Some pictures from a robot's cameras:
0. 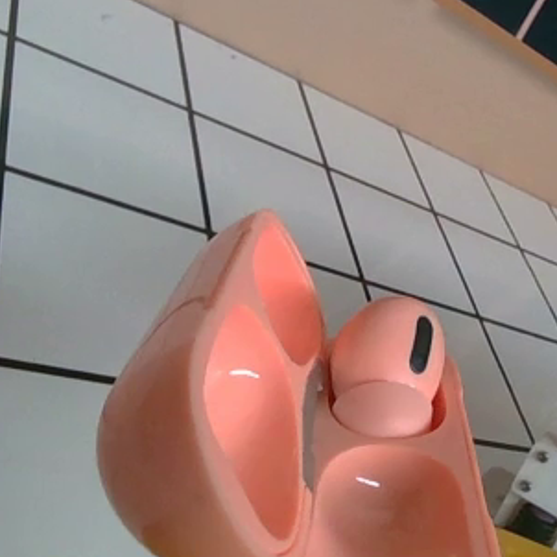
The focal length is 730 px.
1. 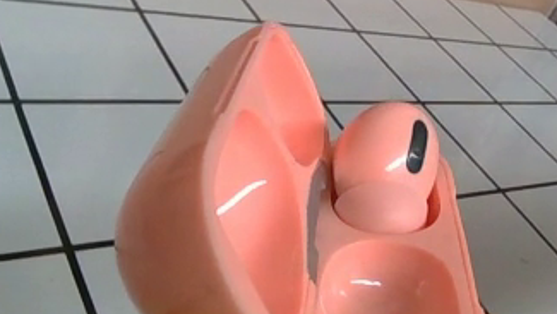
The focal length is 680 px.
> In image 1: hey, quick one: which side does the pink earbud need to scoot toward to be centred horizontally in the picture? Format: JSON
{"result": "left"}
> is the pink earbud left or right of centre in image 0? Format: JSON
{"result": "right"}
